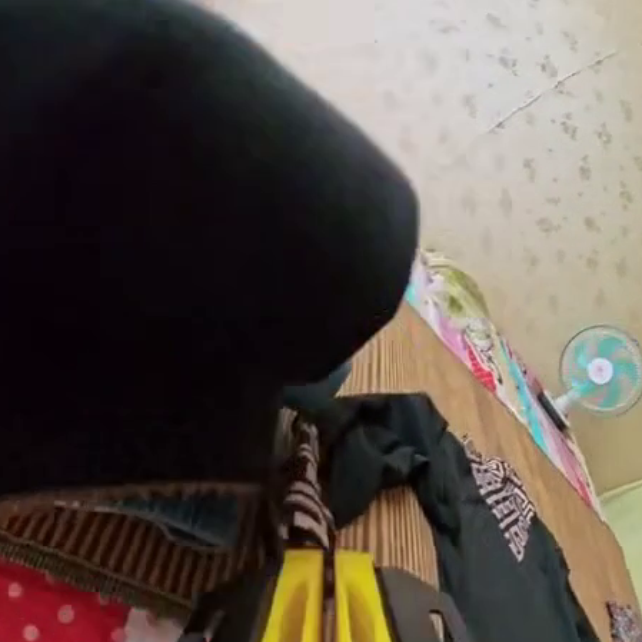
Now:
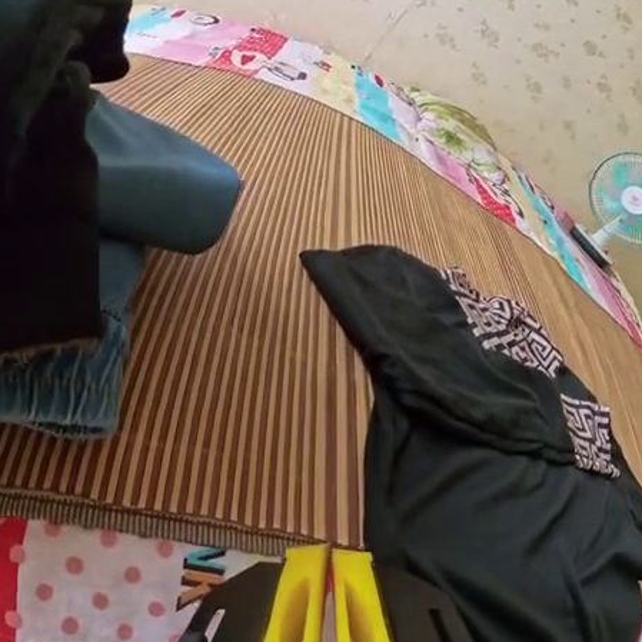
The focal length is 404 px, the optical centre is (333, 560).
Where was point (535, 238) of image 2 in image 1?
[509, 403]
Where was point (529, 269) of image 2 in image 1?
[503, 433]
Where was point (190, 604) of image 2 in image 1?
out of view
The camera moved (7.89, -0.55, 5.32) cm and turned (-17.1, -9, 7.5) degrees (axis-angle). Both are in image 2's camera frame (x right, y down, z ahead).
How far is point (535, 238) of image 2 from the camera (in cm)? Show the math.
Match in image 1: (509, 403)
Lens distortion: too large to triangulate
Estimated depth ≈ 75.4 cm
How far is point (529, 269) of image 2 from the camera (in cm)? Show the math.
Match in image 1: (503, 433)
Lens distortion: too large to triangulate
Estimated depth ≈ 63.3 cm
